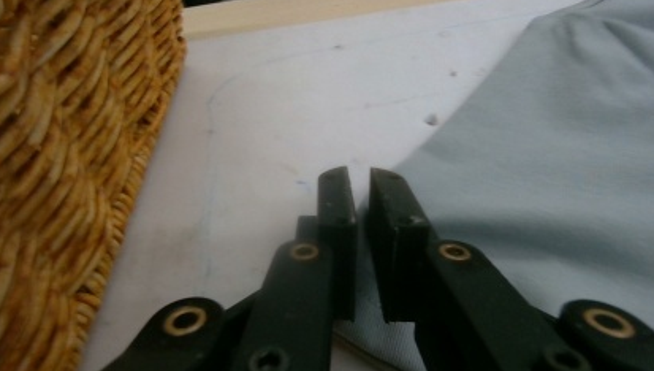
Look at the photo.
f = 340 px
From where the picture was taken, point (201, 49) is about 0.19 metres away.
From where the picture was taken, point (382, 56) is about 0.17 metres away.
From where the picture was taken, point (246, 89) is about 0.16 metres away.
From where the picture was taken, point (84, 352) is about 0.10 metres away.
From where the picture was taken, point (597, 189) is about 0.11 metres away.
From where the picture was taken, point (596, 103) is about 0.14 metres away.
